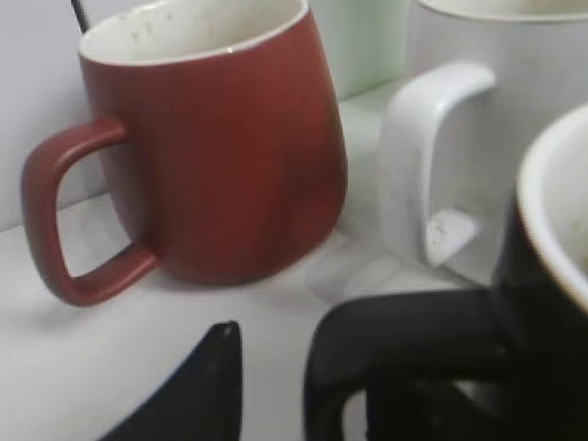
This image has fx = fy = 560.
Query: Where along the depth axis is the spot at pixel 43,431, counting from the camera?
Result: approximately 6.4 inches
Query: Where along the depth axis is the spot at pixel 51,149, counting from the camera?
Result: approximately 6.3 inches
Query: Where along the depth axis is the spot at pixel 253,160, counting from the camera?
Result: approximately 6.8 inches
